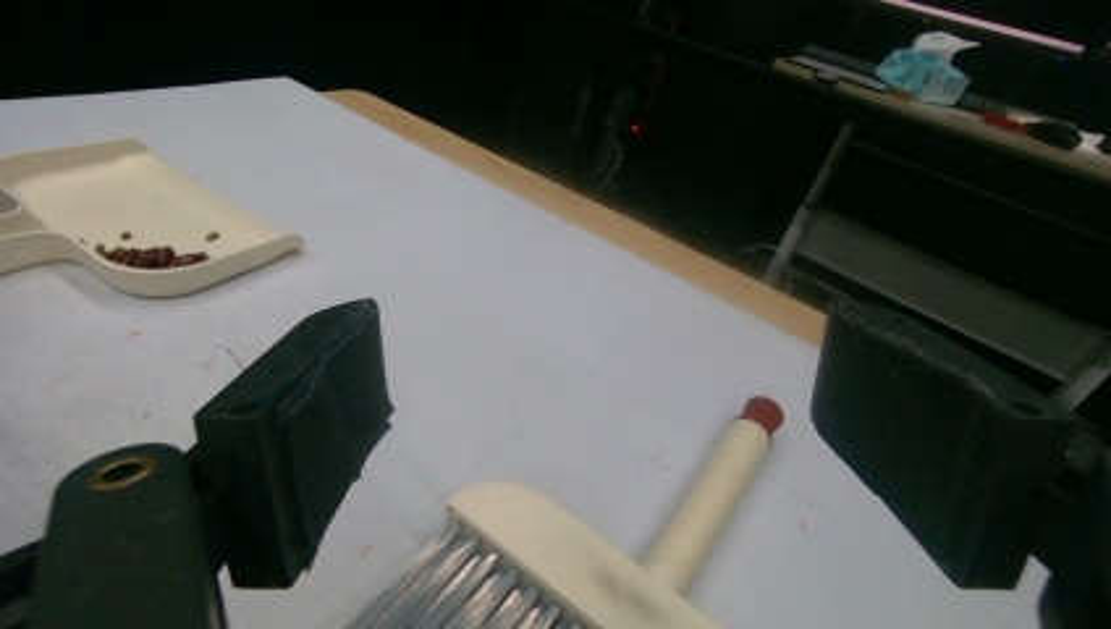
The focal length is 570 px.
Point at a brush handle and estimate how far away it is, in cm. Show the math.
Pixel: (711, 499)
Endpoints: (699, 480), (734, 502)
Size in the image = √((734 − 699)² + (502 − 480)²) = 41 px
True size ≈ 1.8 cm
Distance = focal length × true size ÷ size in the image = 570 × 1.8 ÷ 41 = 25.0 cm
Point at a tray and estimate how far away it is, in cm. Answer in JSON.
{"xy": [90, 195], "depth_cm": 37.5}
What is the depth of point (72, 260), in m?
0.32
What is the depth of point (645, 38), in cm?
110.2
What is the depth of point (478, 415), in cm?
29.0
